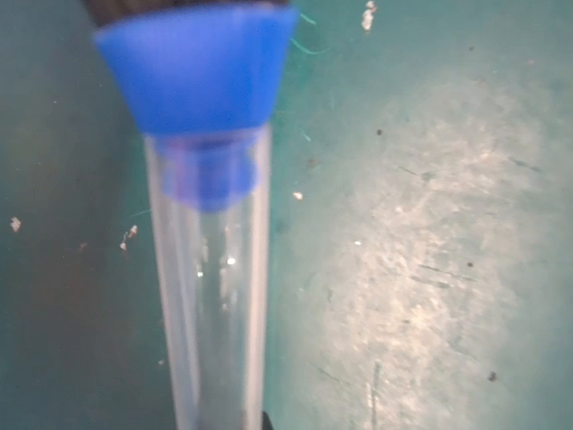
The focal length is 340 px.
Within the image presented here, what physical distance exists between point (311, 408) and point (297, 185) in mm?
90

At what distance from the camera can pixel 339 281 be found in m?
0.152

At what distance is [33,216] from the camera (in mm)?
145

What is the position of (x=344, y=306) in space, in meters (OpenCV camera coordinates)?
(0.023, 0.037, 0.152)

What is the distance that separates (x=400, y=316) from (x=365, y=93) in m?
0.089

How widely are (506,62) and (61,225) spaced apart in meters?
0.205

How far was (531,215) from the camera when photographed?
0.519 ft

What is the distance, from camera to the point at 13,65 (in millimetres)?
149

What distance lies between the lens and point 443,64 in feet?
0.524

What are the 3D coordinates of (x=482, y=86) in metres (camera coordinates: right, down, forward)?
(0.077, -0.048, 0.160)

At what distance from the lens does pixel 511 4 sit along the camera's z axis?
16.3 centimetres

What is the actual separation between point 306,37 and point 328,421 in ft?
0.511

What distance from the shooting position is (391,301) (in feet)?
0.502

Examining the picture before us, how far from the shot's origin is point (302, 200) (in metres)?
0.153

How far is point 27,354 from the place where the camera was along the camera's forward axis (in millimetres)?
141

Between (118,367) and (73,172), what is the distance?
0.292 feet

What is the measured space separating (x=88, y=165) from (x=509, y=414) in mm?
206

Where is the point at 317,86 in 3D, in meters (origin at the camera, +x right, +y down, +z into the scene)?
(0.012, -0.052, 0.156)
